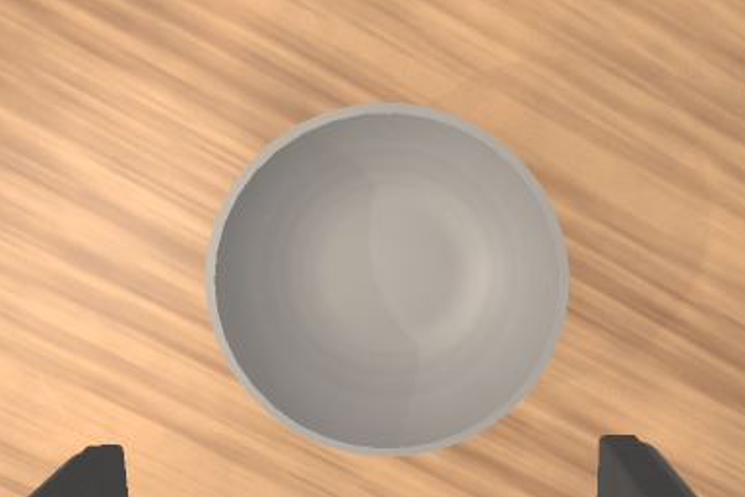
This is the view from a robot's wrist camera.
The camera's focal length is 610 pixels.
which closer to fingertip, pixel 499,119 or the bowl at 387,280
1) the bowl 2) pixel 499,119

1)

